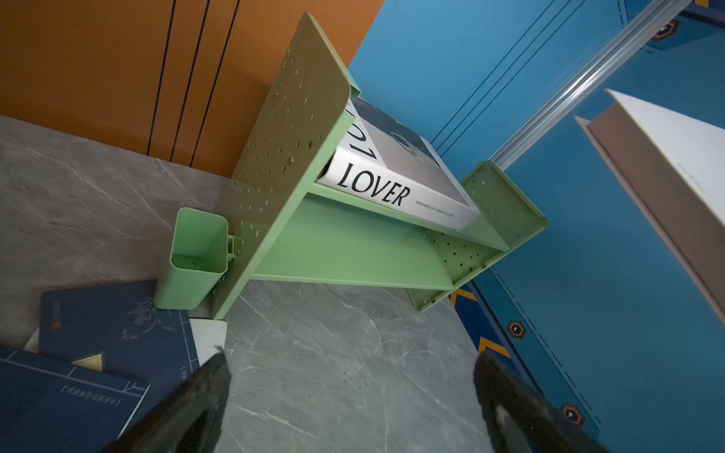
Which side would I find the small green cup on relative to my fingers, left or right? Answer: left
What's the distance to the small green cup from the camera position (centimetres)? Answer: 38.4
